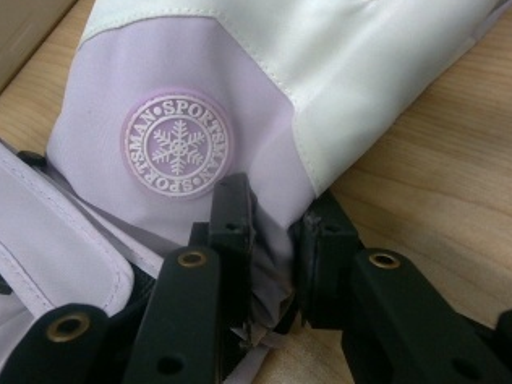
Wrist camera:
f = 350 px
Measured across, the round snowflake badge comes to 2.8 cm.
